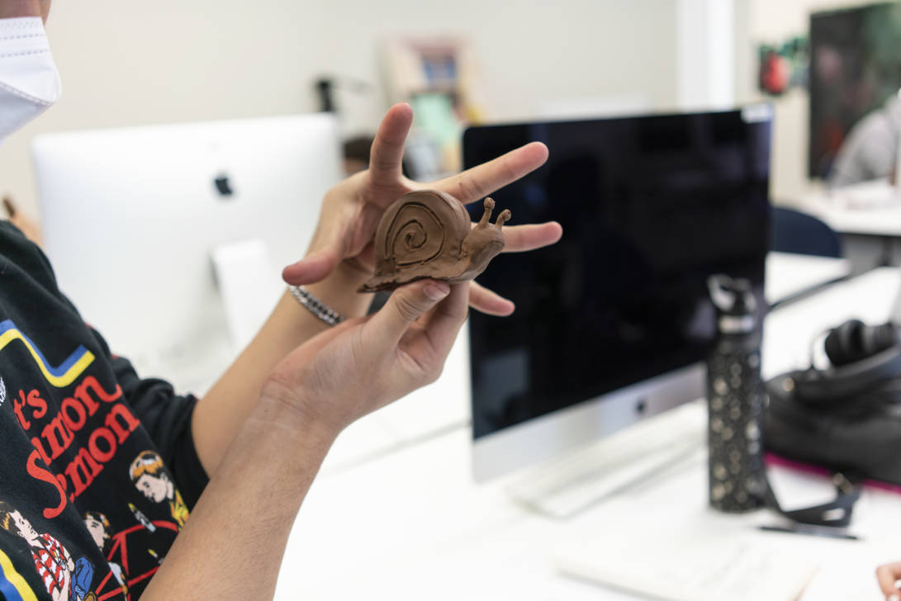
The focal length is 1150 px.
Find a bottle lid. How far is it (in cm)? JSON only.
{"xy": [732, 303], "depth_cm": 139.5}
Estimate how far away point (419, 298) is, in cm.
104.9
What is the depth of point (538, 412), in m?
1.45
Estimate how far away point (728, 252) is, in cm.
162.4
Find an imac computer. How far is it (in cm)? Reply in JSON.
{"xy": [612, 273], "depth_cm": 149.6}
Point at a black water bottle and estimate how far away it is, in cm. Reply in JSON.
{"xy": [734, 399], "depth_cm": 140.4}
